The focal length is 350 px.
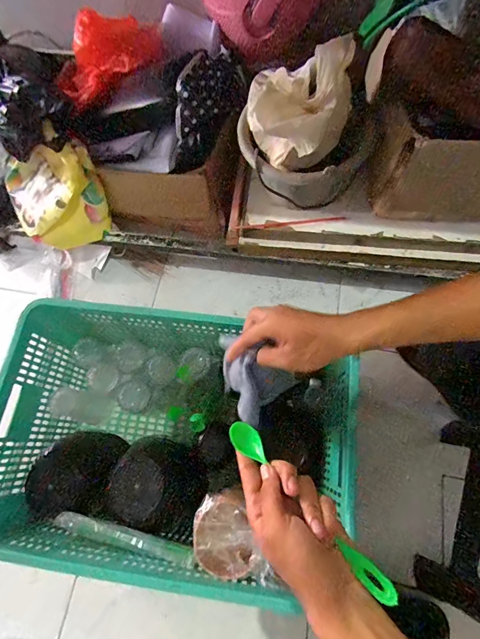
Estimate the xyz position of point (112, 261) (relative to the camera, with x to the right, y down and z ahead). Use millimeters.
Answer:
(-360, -163, 984)

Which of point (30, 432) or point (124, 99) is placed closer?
point (30, 432)

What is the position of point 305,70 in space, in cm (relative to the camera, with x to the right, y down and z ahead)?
(11.3, -42.9, 59.7)

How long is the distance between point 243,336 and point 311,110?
0.406 meters

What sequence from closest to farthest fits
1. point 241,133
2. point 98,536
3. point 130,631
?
point 98,536 < point 241,133 < point 130,631

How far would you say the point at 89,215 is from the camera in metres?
0.814

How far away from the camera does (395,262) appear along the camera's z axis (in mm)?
793

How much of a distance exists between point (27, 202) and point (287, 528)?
2.724 feet

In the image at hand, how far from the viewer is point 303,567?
28.0cm

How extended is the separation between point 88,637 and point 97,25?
48.98 inches

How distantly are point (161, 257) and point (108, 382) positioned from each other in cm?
39.4

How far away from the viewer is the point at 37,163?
2.510 feet

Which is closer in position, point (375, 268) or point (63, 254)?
point (375, 268)

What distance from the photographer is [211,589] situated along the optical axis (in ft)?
1.588

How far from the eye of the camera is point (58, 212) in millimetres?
761

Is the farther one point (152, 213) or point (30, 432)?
point (152, 213)

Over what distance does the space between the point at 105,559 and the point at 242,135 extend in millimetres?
748

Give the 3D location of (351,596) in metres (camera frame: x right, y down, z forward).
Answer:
(0.089, 0.223, 0.279)

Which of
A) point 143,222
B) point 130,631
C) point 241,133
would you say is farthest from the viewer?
point 143,222

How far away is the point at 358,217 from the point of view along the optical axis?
2.459 feet

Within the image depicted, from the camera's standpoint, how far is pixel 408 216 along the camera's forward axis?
0.722m

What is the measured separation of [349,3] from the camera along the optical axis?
627mm

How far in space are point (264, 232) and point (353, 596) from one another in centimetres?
63.8
